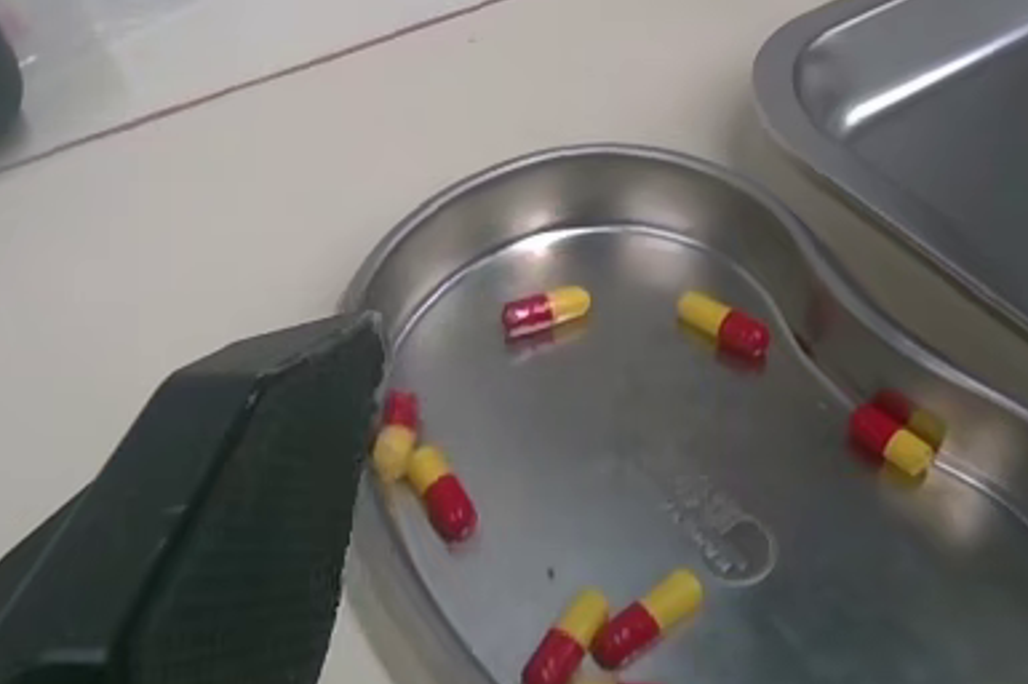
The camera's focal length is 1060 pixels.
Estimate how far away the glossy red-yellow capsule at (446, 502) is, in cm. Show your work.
Physical size ≈ 2.0 cm
Edge pixels: (419, 451), (465, 538)
Size in pixels = √((465 − 419)² + (538 − 451)²) = 98 px
Depth = focal length × physical size / size in pixels = 1060 × 2.0 / 98 = 21.6 cm
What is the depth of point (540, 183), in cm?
25.4
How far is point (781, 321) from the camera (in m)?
0.239
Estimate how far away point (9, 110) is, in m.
0.270
